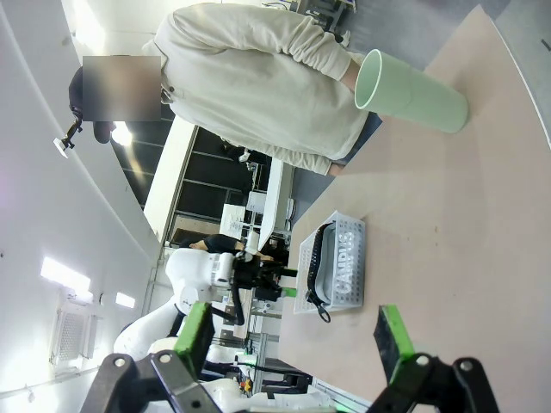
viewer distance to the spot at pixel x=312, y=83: 76.6 centimetres.
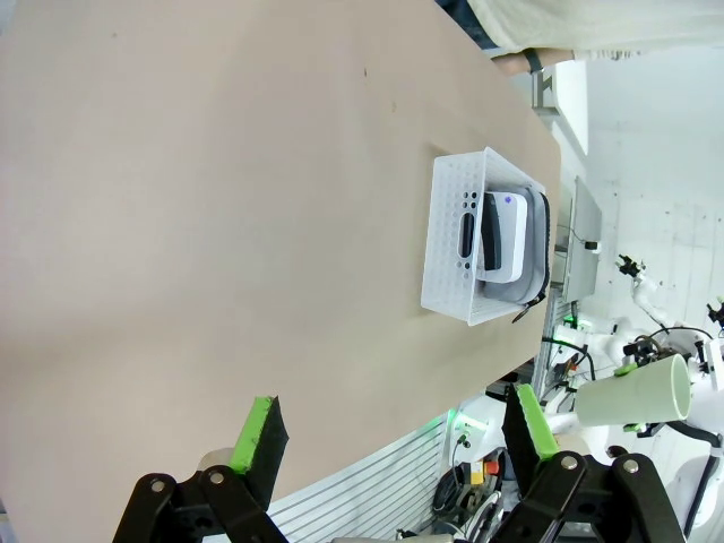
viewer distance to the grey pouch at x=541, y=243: 60.8 centimetres.
